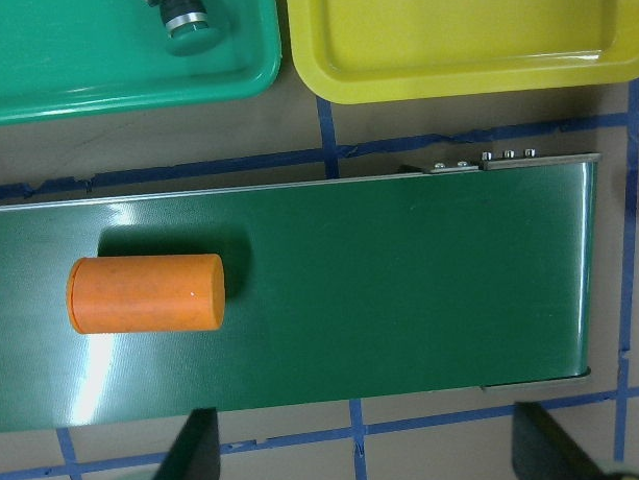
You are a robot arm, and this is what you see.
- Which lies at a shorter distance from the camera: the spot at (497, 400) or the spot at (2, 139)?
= spot at (2, 139)
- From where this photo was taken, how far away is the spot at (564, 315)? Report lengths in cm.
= 32.8
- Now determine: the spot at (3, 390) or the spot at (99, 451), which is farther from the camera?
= spot at (99, 451)
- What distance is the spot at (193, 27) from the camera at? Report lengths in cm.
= 31.1
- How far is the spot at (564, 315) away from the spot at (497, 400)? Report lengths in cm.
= 13.1
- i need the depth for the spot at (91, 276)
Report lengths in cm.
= 28.9
